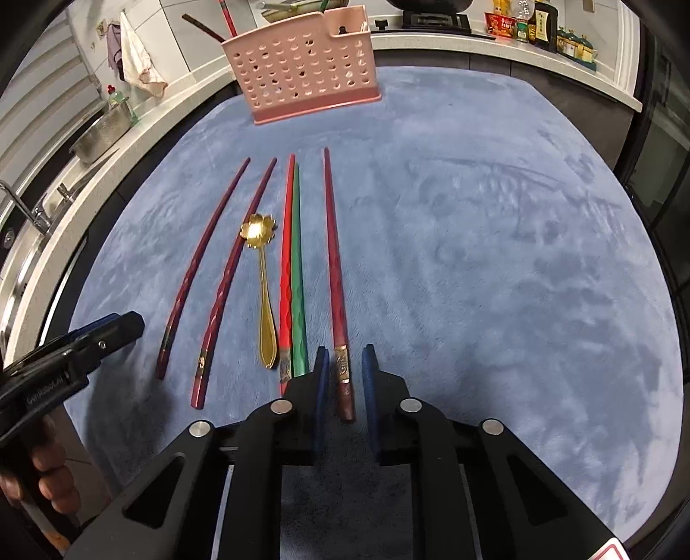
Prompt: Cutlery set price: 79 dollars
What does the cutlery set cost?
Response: 79 dollars

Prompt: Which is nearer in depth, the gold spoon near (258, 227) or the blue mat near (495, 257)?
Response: blue mat

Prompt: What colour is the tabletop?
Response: Mottled blue

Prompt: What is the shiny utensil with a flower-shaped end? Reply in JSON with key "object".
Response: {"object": "spoon"}

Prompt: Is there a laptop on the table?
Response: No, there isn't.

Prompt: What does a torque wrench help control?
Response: How tightly a bolt is turned

